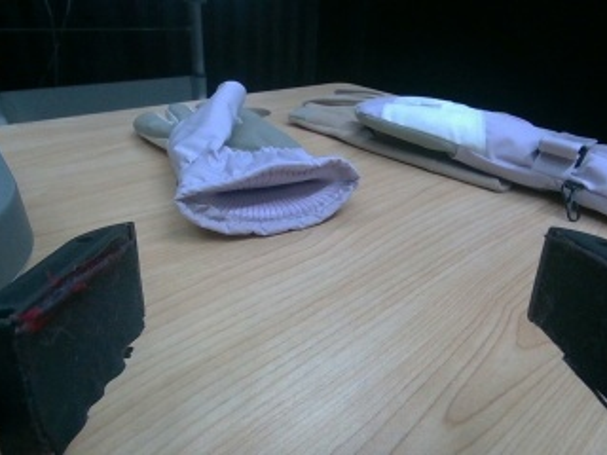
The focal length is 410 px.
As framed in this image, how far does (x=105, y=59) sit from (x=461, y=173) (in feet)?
3.863

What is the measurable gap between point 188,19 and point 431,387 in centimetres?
129.1

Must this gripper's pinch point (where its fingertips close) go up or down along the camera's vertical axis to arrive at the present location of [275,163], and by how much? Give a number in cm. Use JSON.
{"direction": "up", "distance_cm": 4.4}

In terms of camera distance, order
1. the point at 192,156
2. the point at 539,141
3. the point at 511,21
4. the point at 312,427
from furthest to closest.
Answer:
the point at 511,21
the point at 539,141
the point at 192,156
the point at 312,427

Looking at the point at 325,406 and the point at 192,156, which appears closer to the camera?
the point at 325,406

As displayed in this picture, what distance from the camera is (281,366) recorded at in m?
0.165

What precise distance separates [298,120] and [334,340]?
32.3 centimetres

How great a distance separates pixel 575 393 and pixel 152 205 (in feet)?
0.831

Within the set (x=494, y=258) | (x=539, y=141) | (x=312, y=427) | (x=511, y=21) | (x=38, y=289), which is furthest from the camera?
(x=511, y=21)

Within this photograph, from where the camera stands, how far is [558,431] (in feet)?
0.485

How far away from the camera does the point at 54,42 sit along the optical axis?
110.9 centimetres

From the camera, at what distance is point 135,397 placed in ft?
0.486

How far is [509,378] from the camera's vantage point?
0.168m

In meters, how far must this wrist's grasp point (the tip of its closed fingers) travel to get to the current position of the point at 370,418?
0.073

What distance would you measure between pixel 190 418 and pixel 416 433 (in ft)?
0.260

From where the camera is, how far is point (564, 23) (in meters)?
0.558

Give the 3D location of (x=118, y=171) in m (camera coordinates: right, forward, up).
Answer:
(-0.149, 0.326, 0.045)

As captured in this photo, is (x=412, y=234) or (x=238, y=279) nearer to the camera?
(x=238, y=279)

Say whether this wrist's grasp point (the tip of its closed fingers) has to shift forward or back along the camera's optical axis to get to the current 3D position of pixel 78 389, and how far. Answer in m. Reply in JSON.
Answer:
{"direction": "back", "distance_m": 0.048}

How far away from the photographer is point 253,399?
0.495 feet

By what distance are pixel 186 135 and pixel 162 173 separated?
4.7cm

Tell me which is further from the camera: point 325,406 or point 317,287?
point 317,287

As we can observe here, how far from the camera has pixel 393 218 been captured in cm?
28.2

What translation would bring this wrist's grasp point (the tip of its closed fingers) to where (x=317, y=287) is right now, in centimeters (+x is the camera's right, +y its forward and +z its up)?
(-0.1, 10.0, -2.4)

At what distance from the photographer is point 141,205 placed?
0.277 m

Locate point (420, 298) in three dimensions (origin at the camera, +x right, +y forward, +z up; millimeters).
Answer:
(59, 210, -36)

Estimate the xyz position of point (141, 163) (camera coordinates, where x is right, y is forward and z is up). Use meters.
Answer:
(-0.136, 0.342, 0.053)
